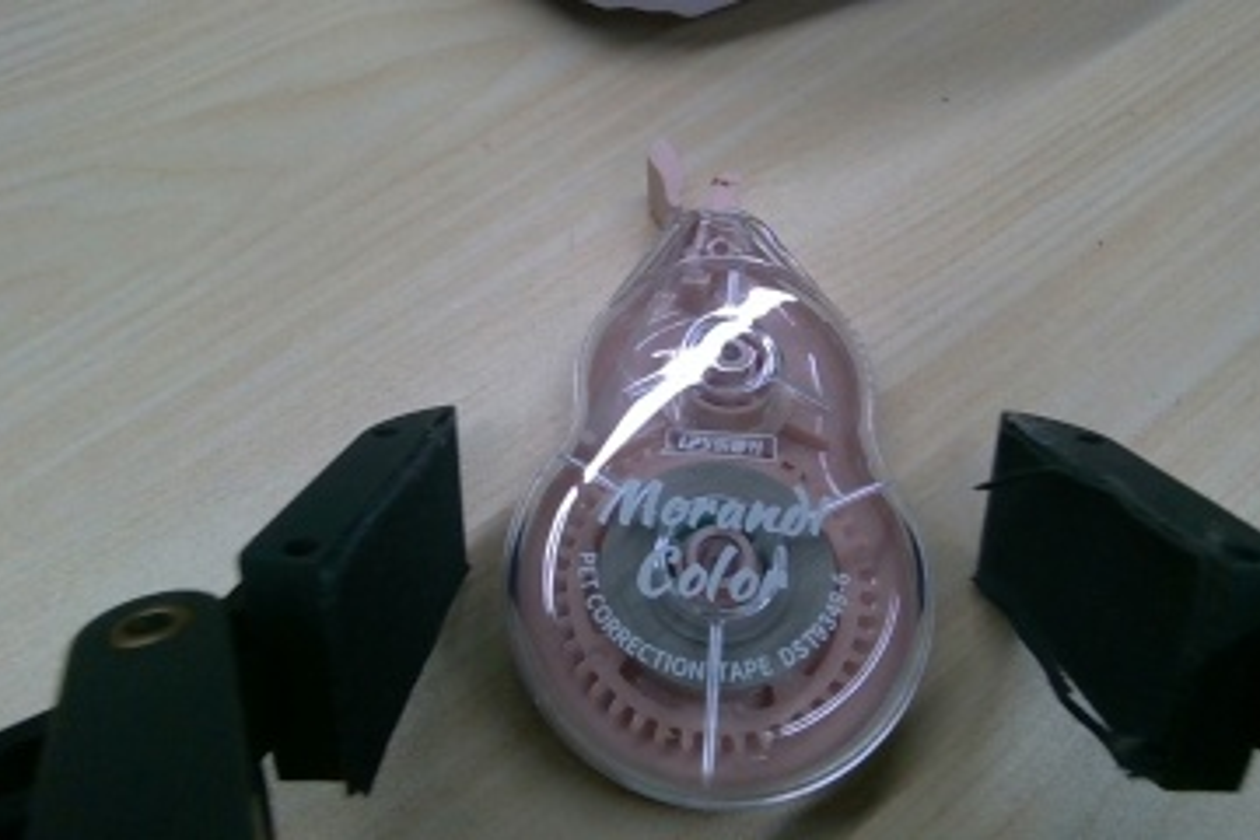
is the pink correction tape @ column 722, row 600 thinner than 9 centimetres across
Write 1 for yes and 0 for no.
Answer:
1
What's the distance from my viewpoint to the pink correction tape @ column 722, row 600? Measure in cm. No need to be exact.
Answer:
The range from the camera to the pink correction tape @ column 722, row 600 is 8 centimetres.
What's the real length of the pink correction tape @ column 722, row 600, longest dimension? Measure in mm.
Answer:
The longest side of the pink correction tape @ column 722, row 600 is approximately 66 millimetres.
